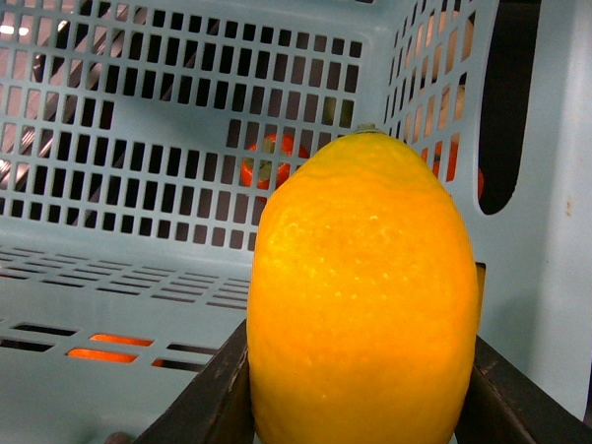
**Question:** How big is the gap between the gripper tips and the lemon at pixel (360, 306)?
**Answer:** Approx. 0.036m

